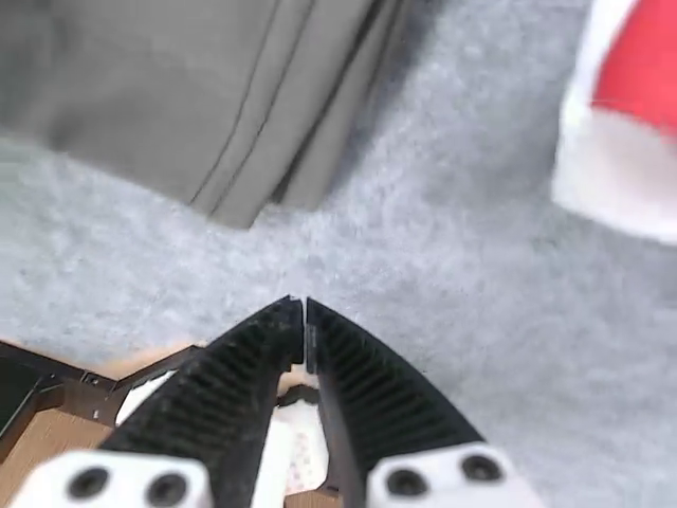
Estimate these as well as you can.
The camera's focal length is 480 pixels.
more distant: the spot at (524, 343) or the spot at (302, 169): The spot at (524, 343)
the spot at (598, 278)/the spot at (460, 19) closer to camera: The spot at (460, 19)
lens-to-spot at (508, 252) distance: 0.16 meters
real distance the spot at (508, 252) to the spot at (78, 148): 0.15 meters
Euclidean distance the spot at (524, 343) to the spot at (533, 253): 0.04 meters
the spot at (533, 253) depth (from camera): 0.16 meters
